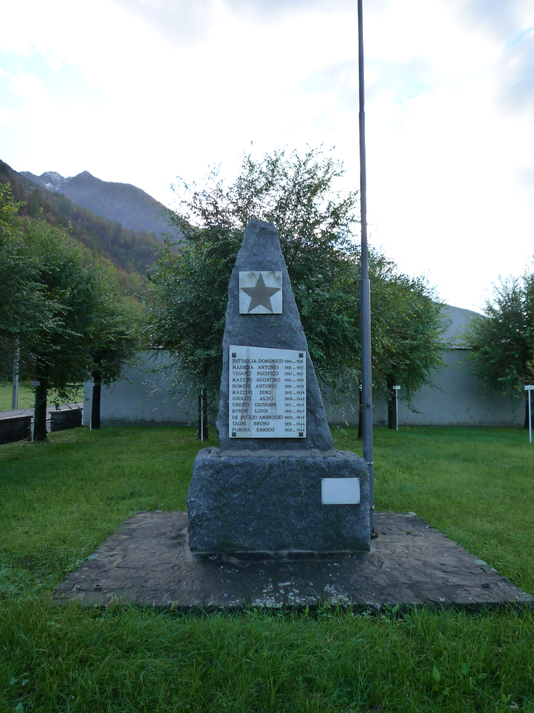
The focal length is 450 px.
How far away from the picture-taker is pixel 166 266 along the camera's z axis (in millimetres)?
11305

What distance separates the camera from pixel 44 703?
2.13m

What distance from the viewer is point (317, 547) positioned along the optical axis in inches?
152

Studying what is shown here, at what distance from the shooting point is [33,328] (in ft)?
32.1

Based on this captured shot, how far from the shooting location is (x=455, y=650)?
2.55 m

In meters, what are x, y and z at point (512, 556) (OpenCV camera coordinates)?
(2.33, 1.89, 4.21)

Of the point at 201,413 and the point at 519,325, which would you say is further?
the point at 519,325

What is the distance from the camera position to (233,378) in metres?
4.18

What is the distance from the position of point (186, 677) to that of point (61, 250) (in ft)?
44.6

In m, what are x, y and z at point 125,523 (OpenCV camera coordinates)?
(-1.59, 1.87, 4.98)

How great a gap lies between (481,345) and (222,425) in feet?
56.0

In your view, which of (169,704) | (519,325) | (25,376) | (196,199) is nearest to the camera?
(169,704)

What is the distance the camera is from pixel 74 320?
42.3 ft

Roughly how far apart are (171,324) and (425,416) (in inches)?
544

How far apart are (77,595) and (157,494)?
362 centimetres

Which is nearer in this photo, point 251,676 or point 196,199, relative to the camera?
point 251,676

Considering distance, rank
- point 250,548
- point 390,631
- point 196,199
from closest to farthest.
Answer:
point 390,631 < point 250,548 < point 196,199

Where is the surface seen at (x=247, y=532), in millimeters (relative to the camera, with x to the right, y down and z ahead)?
(-169, 1512, 3832)

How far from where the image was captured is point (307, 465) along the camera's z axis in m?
3.86

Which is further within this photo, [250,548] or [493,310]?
[493,310]

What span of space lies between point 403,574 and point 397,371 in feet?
42.4

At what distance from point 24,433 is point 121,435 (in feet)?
10.1

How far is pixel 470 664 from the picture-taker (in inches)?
96.3
